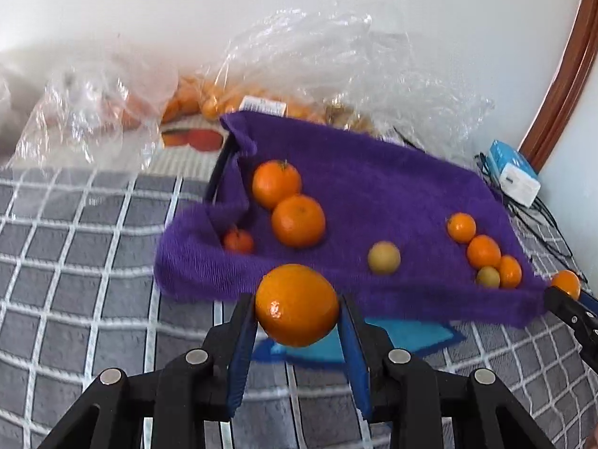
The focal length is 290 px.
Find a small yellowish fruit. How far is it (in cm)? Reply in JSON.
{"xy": [384, 258], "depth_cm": 21.4}
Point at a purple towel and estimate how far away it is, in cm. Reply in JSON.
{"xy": [376, 190], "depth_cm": 31.0}
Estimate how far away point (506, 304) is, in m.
0.21
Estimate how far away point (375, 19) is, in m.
0.35
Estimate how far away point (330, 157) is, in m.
0.33
